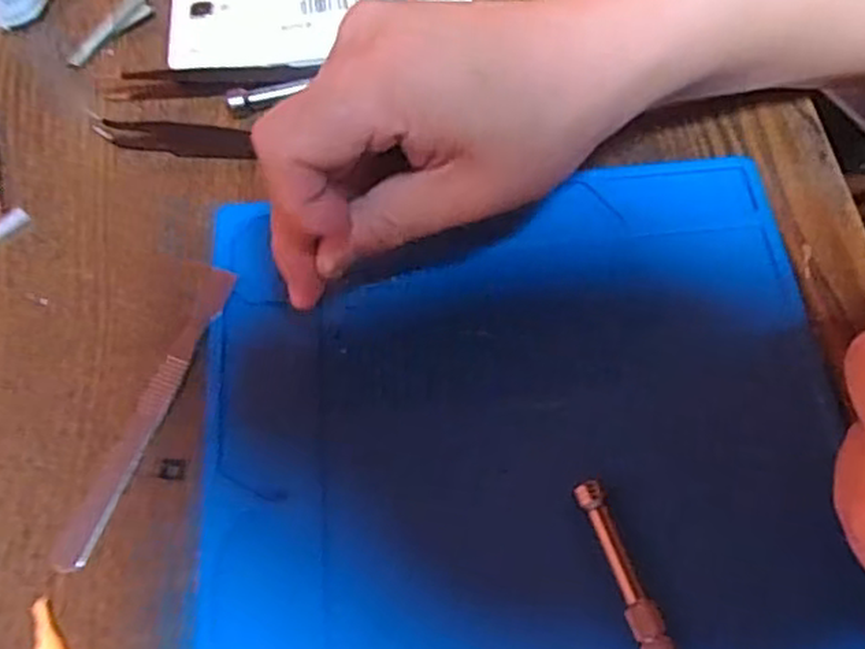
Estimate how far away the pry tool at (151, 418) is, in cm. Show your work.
Edge pixels: (227, 270), (60, 572)
Actual size parallel to the image plane ≈ 12.8 cm
Size in pixels = sqrt((227 - 60)^2 + (572 - 270)^2) = 345 px
Focal length ≈ 780 px
Depth = focal length * actual size / size in pixels = 780 * 12.8 / 345 = 28.9 cm
